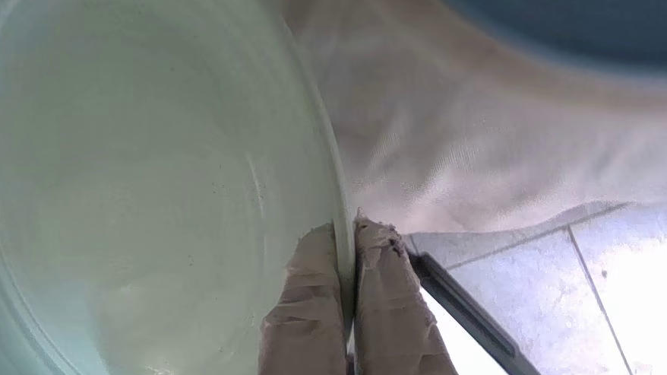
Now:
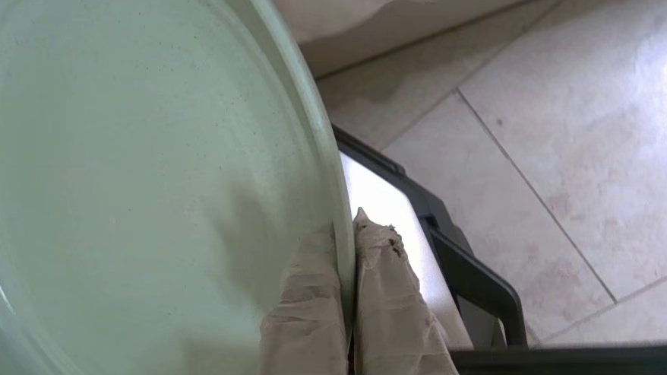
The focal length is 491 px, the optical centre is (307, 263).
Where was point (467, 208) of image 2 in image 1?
[545, 345]
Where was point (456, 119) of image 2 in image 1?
[558, 256]
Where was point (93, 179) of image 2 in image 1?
out of view
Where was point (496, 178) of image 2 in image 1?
[584, 326]
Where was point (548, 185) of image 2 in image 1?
[638, 349]
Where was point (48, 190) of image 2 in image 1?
out of view
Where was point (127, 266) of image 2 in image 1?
out of view
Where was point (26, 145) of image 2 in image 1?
out of view
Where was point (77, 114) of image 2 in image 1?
out of view
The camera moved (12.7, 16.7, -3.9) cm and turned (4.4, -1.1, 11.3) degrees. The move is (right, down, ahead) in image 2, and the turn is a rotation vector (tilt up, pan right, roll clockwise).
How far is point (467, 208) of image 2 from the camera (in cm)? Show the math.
In image 1: (545, 345)
Lens distortion: small
With the camera's turn undone = (545, 345) rotated by (-4.4, 1.1, -11.3) degrees = (575, 334)
Parallax in y = 334 − 208 = 126 px
Pixels from centre = 334 − 263 = 71 px
Depth = (focal length × move down − pixels from centre × move ahead) ÷ parallax = (491 × 16.7 − 71 × (-3.9)) ÷ 126 = (8199.7 − (-276.9)) ÷ 126 = 8476.6 ÷ 126 = 67.3 cm
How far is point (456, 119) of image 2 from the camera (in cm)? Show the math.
In image 1: (558, 256)
Lens distortion: small
With the camera's turn undone = (558, 256) rotated by (-4.4, 1.1, -11.3) degrees = (567, 243)
Parallax in y = 243 − 119 = 124 px
Pixels from centre = 243 − 263 = -20 px
Depth = (focal length × move down − pixels from centre × move ahead) ÷ parallax = (491 × 16.7 − (-20) × (-3.9)) ÷ 124 = (8199.7 − 78) ÷ 124 = 8121.7 ÷ 124 = 65.5 cm
